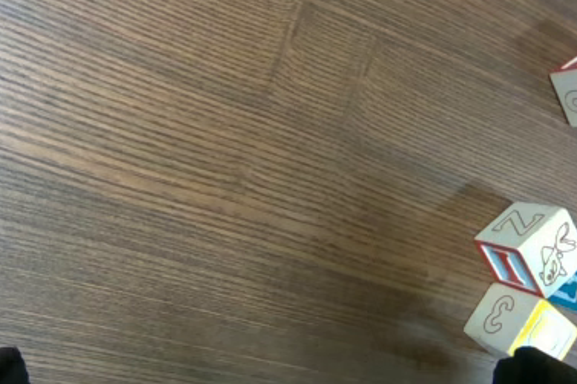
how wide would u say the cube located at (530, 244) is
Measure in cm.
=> 4.2 centimetres
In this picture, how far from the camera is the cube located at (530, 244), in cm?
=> 21.1 centimetres
